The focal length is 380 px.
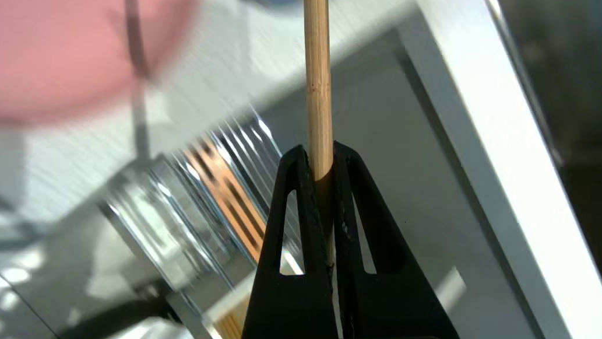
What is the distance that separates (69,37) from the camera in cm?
22.8

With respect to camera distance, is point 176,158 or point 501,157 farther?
point 501,157

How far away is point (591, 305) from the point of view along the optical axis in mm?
501

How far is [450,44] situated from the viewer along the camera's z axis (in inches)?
16.36

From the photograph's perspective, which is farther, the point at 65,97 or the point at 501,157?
the point at 501,157

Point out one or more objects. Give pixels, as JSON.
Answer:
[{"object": "chopstick", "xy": [317, 49]}]

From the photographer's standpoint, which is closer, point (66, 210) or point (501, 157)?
point (66, 210)

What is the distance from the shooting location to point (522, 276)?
18.77 inches

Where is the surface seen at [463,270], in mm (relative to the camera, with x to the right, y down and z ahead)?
(247, 154, 581)

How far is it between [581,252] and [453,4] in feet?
1.181

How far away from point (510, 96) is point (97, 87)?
1.444ft

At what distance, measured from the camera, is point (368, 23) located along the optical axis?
0.360 meters

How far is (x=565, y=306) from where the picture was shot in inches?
18.52

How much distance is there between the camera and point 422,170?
514 millimetres

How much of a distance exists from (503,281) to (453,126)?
25.1cm

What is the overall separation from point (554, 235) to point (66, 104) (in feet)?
1.755

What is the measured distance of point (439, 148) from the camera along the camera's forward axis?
1.524 ft

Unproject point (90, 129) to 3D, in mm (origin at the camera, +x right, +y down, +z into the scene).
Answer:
(-135, -26, 237)
